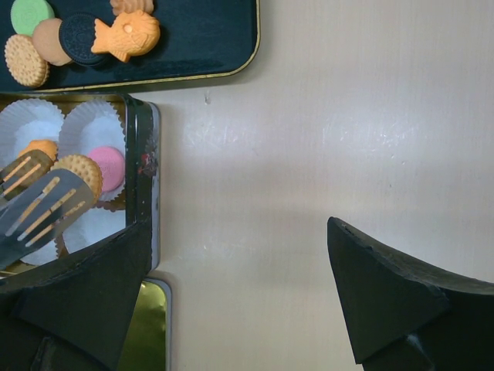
In the camera's view, which way, left or right, should the orange fish seen at (134, 34) be pushed to move it toward the gripper?
(A) left
(B) right
Answer: (B) right
If a rail moved the gripper sideways until it reached the dark round cookie seen at (76, 34), would it carry the gripper left or right in the camera image?
(A) left
(B) right
Answer: (A) left
